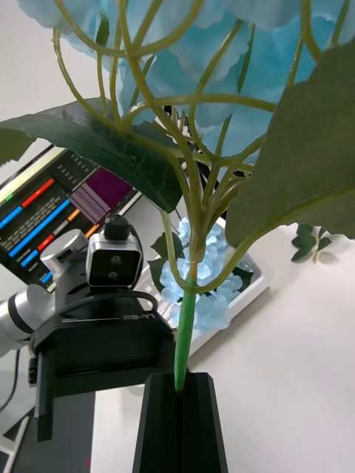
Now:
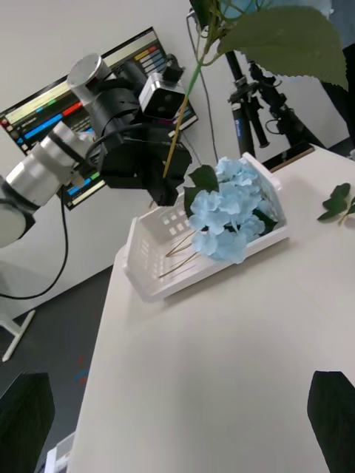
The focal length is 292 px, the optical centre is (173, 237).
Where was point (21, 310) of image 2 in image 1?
[11, 420]
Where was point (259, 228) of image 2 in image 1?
[236, 284]
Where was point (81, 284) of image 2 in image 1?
hidden
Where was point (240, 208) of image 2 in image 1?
[211, 269]
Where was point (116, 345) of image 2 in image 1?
[113, 460]
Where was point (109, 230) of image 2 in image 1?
hidden
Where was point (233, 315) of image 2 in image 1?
[234, 392]
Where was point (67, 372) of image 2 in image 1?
out of view
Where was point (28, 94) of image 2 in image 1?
out of view
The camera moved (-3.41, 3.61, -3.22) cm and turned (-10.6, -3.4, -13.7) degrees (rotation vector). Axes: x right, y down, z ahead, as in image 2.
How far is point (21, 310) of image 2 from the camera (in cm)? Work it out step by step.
In image 1: (11, 420)
Lens distortion: small
Without the rotation = (11, 420) rotated by (10.6, 3.4, 13.7) degrees = (16, 313)
Parallax in x = 16 - 21 = -5 px, too small to triangulate
Estimated depth ≈ 308.7 cm
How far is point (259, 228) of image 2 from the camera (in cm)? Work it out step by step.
In image 1: (236, 284)
Lens distortion: small
Without the rotation = (236, 284) rotated by (10.6, 3.4, 13.7) degrees = (246, 246)
Parallax in y = 246 - 228 = 18 px
Pixels from centre = 246 - 237 = 9 px
Depth = (focal length × move down - pixels from centre × move ahead) / parallax = (292 × 3.61 - 9 × (-3.22)) / 18 = (1054.12 - (-28.98)) / 18 = 1083.1 / 18 = 60.2 cm
